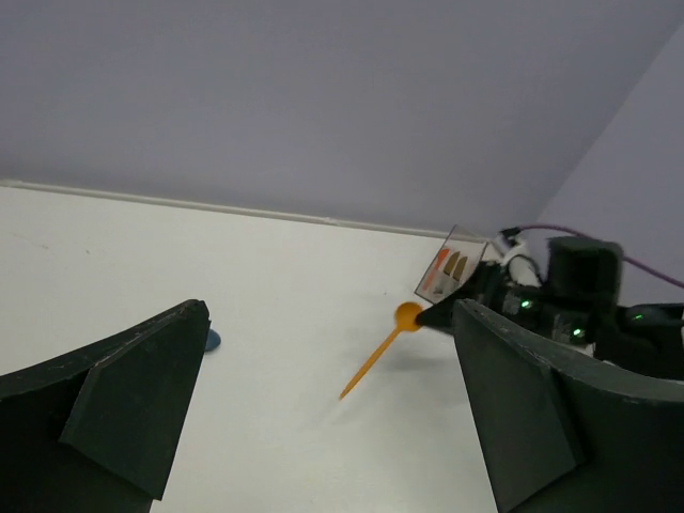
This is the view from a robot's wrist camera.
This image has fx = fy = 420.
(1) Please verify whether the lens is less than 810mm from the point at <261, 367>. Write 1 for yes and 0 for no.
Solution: 1
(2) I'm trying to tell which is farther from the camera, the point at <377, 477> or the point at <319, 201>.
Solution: The point at <319, 201>.
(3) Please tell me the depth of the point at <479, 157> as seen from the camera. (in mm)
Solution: 897mm.
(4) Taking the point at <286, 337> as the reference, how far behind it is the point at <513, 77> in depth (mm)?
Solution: 201mm.
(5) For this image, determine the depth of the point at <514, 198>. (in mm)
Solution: 1010mm.
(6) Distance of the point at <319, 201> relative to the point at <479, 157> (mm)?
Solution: 358mm.
